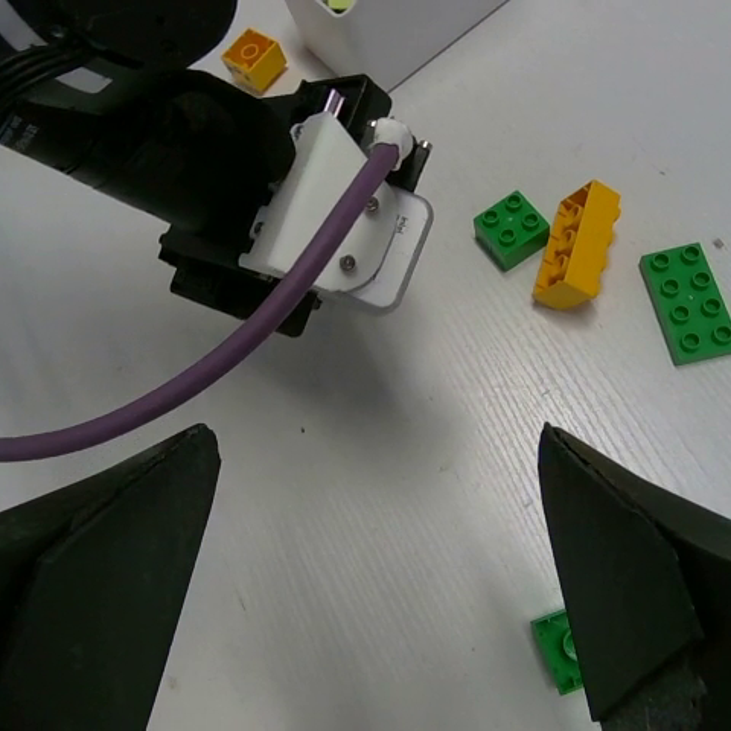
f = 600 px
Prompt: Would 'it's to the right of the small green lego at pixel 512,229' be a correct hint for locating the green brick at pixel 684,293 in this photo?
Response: yes

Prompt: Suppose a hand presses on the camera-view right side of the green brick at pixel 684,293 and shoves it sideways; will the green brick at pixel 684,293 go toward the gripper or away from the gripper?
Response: toward the gripper

